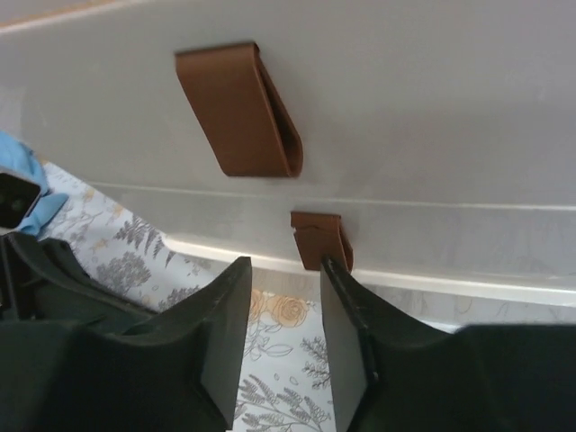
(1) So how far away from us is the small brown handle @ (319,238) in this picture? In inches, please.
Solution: ~5.5 in.
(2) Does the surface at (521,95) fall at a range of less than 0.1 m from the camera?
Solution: Yes.
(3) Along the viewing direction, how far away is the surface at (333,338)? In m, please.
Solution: ~0.102 m.
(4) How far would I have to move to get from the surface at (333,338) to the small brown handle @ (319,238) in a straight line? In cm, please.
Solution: ~4.7 cm.
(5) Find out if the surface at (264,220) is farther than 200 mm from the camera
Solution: No.
